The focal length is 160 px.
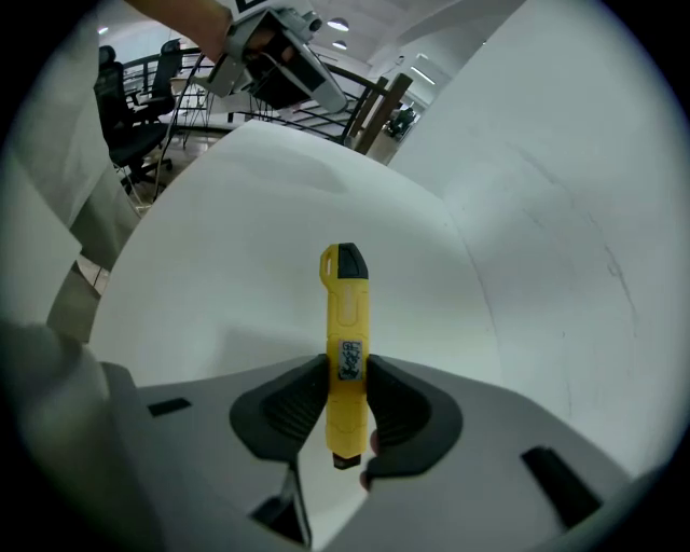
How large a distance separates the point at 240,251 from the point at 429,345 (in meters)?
0.25

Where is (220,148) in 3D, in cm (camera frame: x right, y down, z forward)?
(-22.3, -22.4, 19.7)

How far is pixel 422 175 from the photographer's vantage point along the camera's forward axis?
23.56 inches

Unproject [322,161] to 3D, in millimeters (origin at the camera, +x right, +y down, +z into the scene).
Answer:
(-50, -230, 286)

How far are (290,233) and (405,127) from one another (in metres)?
6.13

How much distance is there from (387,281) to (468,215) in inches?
15.48

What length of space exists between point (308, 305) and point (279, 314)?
28 millimetres

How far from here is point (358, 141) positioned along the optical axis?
1.77 m

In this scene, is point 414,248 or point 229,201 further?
point 414,248

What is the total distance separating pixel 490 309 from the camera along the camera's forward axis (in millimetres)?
301

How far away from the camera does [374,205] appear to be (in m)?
0.28

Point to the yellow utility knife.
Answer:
(347, 323)

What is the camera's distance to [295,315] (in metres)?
0.14

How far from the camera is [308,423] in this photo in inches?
3.15

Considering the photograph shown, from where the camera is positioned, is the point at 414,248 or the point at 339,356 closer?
the point at 339,356

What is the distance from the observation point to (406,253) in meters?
0.25

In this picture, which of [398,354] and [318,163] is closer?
[398,354]

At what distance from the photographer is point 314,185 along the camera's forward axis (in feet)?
0.78
